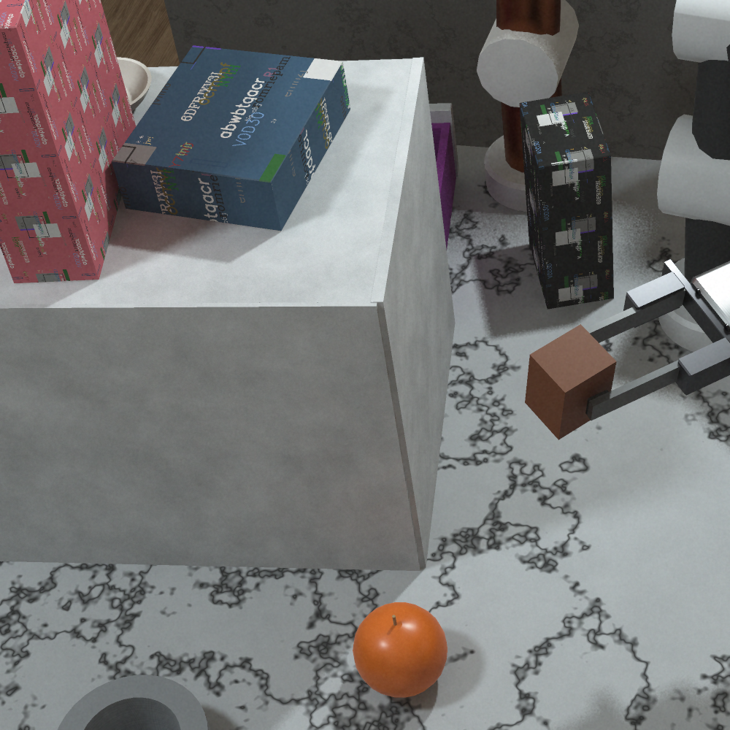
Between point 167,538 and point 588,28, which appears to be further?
point 588,28

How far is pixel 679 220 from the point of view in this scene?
156.0 cm

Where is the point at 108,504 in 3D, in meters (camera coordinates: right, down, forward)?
(-0.206, 0.112, 1.291)

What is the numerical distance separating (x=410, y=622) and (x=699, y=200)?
426mm

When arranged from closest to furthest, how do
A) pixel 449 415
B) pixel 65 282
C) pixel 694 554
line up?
pixel 65 282 → pixel 694 554 → pixel 449 415

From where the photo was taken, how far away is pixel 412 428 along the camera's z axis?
122.9 cm

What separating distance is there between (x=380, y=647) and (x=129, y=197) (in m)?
0.380

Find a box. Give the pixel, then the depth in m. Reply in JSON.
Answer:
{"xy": [568, 199], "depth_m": 1.406}

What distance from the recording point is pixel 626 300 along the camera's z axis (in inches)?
43.26

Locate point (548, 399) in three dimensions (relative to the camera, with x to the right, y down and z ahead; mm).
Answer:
(121, 23, 1057)

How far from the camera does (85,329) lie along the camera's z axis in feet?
3.760

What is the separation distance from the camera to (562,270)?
57.63 inches

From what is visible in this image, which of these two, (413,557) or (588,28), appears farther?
(588,28)

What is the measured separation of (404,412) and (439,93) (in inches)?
30.46

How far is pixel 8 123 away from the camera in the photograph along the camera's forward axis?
1052 mm

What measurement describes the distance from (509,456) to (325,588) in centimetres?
20.0

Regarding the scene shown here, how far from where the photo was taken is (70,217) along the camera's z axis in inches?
43.62

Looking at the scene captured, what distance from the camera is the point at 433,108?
1.579 metres
